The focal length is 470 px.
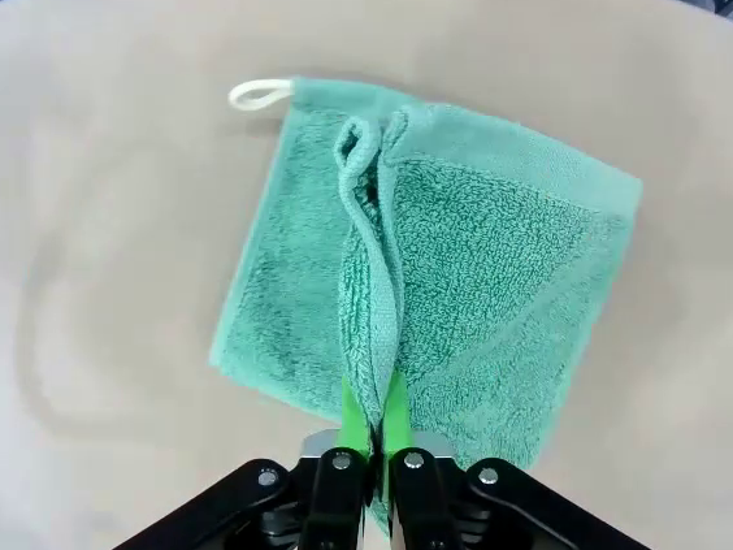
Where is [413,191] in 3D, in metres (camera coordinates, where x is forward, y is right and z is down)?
(0.204, 0.021, -0.036)

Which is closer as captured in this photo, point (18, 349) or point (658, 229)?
point (658, 229)

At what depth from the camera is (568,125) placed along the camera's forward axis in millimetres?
224

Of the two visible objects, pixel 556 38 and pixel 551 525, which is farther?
pixel 556 38

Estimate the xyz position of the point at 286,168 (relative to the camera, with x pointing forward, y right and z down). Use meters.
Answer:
(0.235, -0.041, -0.055)

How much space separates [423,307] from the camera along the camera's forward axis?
22.8 centimetres

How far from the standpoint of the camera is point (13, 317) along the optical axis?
0.916ft

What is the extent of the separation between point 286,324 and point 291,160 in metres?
0.084

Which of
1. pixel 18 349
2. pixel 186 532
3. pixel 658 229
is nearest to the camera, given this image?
pixel 186 532

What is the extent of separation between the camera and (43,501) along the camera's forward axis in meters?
0.311

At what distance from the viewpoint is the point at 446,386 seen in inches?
9.16

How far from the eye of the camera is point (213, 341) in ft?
0.860

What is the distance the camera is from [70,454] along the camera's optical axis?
0.295 metres

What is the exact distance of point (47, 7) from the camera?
0.783 feet

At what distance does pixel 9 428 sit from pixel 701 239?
20.53 inches

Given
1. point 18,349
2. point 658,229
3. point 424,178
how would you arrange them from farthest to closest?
point 18,349, point 658,229, point 424,178

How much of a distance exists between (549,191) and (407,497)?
16.3cm

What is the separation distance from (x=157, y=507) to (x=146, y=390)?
98 mm

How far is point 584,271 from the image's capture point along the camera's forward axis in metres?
0.229

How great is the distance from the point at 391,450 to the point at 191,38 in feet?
0.799

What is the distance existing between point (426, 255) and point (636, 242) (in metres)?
0.120

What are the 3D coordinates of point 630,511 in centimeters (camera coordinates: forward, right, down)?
(25.6, 18.0, 16.1)

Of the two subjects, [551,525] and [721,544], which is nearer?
[551,525]
